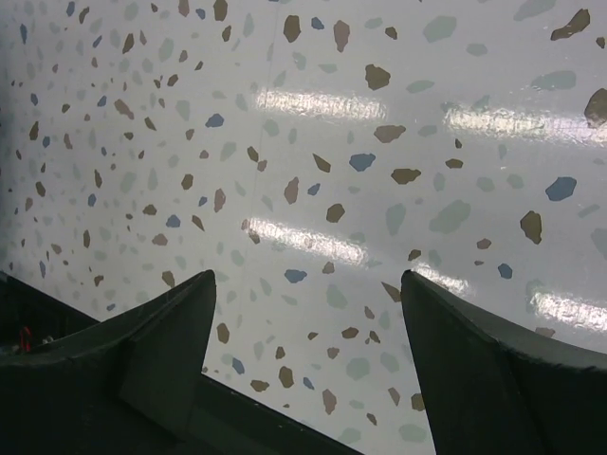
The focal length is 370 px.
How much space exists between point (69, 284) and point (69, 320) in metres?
0.043

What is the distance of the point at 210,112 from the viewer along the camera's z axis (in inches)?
12.43

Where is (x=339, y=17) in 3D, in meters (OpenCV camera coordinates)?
(0.019, -0.150, 0.256)

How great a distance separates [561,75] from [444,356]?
0.625 feet

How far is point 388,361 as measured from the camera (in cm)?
27.1

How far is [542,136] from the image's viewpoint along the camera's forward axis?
212 millimetres

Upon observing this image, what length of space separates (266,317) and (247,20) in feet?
0.783

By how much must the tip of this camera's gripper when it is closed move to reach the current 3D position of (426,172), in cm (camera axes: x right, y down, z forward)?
(7.7, -5.7, 9.4)

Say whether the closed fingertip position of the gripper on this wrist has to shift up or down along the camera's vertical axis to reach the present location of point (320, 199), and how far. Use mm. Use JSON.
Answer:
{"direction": "up", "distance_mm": 43}

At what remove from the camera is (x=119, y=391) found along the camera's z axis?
0.074 metres

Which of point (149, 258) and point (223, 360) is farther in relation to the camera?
point (149, 258)

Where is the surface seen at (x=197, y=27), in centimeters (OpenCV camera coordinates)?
(-9.5, -17.3, 31.1)

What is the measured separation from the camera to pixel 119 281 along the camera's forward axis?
39.5cm

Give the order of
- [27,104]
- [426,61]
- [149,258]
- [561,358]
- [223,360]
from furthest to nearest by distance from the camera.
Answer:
[27,104] > [149,258] > [223,360] > [426,61] > [561,358]

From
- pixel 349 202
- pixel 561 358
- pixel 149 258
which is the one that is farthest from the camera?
pixel 149 258

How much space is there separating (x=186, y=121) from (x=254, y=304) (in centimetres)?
17.1

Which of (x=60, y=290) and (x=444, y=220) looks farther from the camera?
(x=60, y=290)

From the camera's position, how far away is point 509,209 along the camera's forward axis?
224 mm

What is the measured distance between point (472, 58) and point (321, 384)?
255 millimetres

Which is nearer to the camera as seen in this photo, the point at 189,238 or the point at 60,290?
the point at 189,238

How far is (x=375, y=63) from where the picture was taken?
0.249 metres

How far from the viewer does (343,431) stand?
0.294 m

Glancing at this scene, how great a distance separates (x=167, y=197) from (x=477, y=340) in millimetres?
324

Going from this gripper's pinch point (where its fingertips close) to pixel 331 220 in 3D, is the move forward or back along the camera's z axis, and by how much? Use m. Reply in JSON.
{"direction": "forward", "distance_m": 0.128}

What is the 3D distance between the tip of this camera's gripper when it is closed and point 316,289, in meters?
0.143

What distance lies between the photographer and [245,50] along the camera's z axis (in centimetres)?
29.3

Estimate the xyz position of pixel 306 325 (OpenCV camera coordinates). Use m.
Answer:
(-0.003, 0.074, 0.298)
